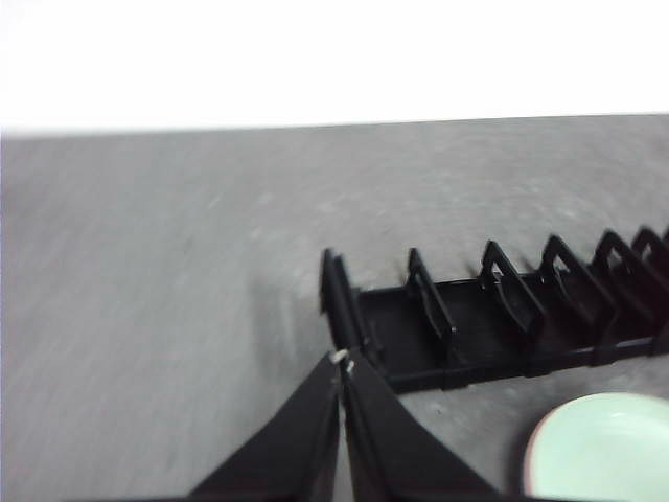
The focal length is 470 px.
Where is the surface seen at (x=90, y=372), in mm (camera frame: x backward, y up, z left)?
(-413, -105, 218)

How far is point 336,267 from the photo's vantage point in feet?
1.377

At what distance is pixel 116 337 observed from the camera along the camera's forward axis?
0.442 meters

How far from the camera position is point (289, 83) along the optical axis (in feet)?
2.370

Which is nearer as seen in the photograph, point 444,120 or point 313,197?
point 313,197

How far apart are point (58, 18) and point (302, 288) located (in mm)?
480

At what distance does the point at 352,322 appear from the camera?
37.4 cm

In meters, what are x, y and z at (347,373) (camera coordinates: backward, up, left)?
(-0.114, -0.029, -0.001)

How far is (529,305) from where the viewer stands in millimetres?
424

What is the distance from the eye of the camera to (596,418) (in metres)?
0.396

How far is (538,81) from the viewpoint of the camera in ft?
2.619

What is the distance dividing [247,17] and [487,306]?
1.629 feet

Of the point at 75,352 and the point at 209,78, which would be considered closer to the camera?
the point at 75,352

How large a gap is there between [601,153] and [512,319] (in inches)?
18.07

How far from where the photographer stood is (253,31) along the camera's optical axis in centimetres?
66.5

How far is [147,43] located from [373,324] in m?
0.498

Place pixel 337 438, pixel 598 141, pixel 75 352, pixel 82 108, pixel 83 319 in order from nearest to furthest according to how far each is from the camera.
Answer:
pixel 337 438 → pixel 75 352 → pixel 83 319 → pixel 82 108 → pixel 598 141

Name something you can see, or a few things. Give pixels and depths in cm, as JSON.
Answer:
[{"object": "rack", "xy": [491, 318], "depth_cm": 47.0}]
